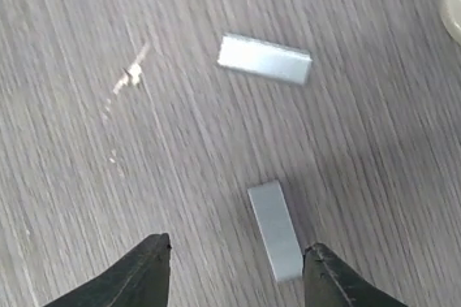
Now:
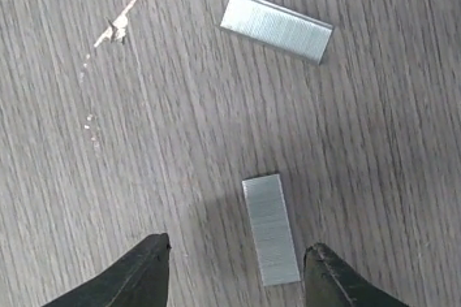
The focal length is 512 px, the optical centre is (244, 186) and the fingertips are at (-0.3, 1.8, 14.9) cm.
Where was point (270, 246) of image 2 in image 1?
[278, 245]
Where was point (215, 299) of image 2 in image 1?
[235, 299]
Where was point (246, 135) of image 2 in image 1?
[248, 152]
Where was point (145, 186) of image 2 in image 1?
[165, 206]
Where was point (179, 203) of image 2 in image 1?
[196, 217]
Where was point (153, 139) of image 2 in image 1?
[169, 165]
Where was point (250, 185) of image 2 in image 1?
[255, 193]
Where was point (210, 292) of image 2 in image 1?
[230, 292]
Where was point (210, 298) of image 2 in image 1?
[230, 298]
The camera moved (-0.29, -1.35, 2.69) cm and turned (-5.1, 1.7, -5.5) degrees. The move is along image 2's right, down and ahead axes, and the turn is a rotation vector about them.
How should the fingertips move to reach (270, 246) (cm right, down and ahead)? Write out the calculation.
Match in image 1: (278, 245)
Lens distortion: small
Without the rotation = (278, 245) rotated by (5.1, -1.7, 5.5) degrees = (259, 201)
Shift in y = 201 - 246 = -45 px
Pixels from centre = 201 - 186 = 15 px
Depth = (focal length × move down - pixels from centre × move ahead) / shift = (512 × (-1.35) - 15 × 2.69) / (-45) = (-691.2 - 40.35) / (-45) = -731.55 / (-45) = 16.3 cm
Right of the camera = (x - centre x) × depth / focal length = (270 - 244) × 16.3 / 512 = 0.8 cm
Down from the camera = (y - centre y) × depth / focal length = (246 - 186) × 16.3 / 512 = 1.9 cm
From the fingertips = (right, down, depth) - fingertips = (0.8, 1.9, 16.3) - (-0.3, 1.8, 14.9) = (1.1, 0.1, 1.4) cm
If I closed now, would that point be between the fingertips? maybe
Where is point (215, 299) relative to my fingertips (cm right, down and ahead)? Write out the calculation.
Match in image 1: (235, 299)
Lens distortion: small
Without the rotation = (235, 299) rotated by (5.1, -1.7, 5.5) degrees = (212, 250)
Shift in y = 250 - 299 = -49 px
Pixels from centre = 250 - 186 = 64 px
Depth = (focal length × move down - pixels from centre × move ahead) / shift = (512 × (-1.35) - 64 × 2.69) / (-49) = (-691.2 - 172.16) / (-49) = -863.36 / (-49) = 17.6 cm
Right of the camera = (x - centre x) × depth / focal length = (215 - 244) × 17.6 / 512 = -1.0 cm
Down from the camera = (y - centre y) × depth / focal length = (299 - 186) × 17.6 / 512 = 3.9 cm
From the fingertips = (right, down, depth) - fingertips = (-1.0, 3.9, 17.6) - (-0.3, 1.8, 14.9) = (-0.7, 2.1, 2.7) cm
If I closed now, would that point be between the fingertips? no
